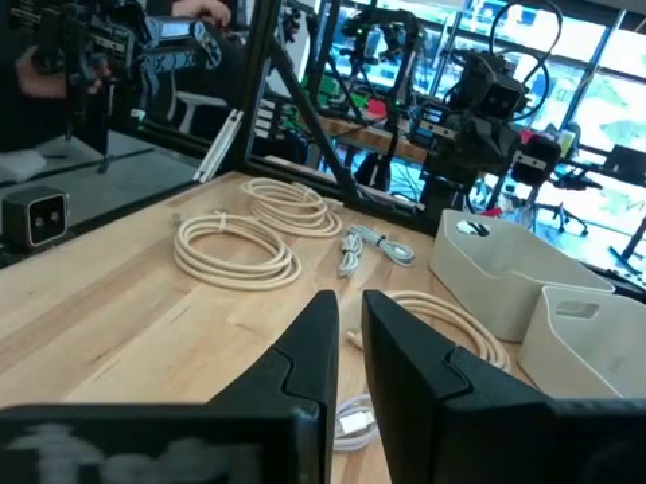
hey which is further back, the spot at x=345, y=289 or the spot at x=377, y=304
[A] the spot at x=345, y=289
[B] the spot at x=377, y=304
A
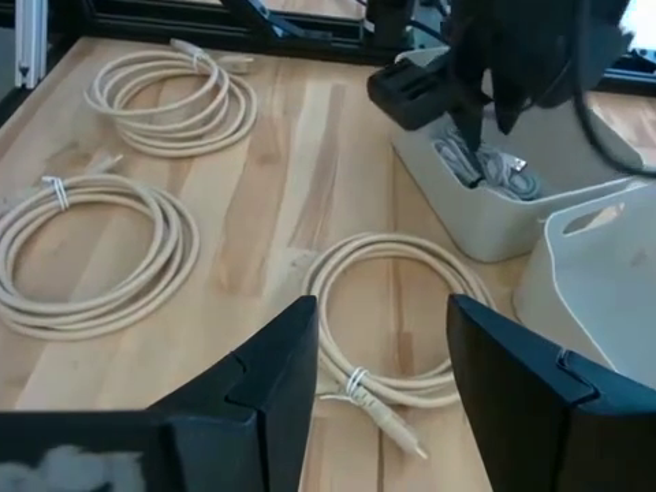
hey which is further back, the spot at x=174, y=219 or the spot at x=517, y=38
[A] the spot at x=174, y=219
[B] the spot at x=517, y=38
A
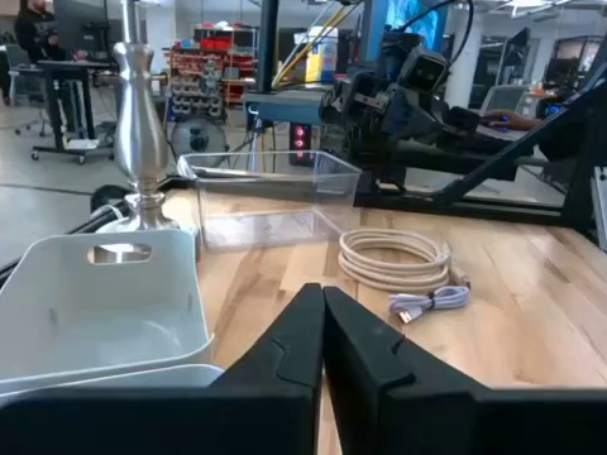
hey which is further back, the spot at x=581, y=188 or the spot at x=118, y=210
[A] the spot at x=118, y=210
[B] the spot at x=581, y=188
B
